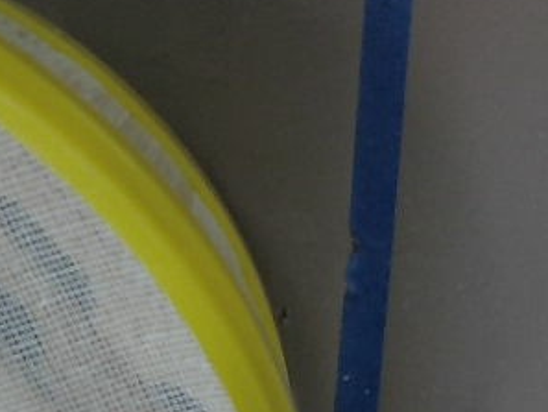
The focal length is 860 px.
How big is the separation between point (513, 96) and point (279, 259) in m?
0.060

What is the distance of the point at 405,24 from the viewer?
182 millimetres

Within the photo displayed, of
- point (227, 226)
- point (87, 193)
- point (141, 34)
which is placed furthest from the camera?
point (141, 34)

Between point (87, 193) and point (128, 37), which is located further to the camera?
point (128, 37)

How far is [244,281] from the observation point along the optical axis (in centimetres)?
14.1

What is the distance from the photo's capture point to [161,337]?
15.3 cm

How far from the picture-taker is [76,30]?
180 mm

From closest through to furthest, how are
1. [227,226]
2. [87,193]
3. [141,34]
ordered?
1. [87,193]
2. [227,226]
3. [141,34]

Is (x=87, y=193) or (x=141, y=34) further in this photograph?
(x=141, y=34)

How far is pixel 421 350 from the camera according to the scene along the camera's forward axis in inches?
7.65

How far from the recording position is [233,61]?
0.598 feet

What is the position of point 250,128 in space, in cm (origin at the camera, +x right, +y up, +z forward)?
(-0.5, 1.7, 18.5)

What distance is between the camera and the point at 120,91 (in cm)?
14.8

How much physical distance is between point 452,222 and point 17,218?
93 millimetres

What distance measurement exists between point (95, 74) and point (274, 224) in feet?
0.194

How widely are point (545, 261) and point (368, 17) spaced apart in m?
0.066

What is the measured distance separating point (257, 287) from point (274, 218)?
0.038 metres

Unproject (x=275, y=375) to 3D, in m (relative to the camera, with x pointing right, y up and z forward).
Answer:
(0.000, -0.027, 0.134)

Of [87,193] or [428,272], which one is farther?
[428,272]

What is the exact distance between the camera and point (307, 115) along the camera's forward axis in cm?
18.5

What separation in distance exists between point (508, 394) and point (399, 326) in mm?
30

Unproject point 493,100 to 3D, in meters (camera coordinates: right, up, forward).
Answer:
(0.046, 0.022, 0.185)

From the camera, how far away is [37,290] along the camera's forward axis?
15.4 centimetres
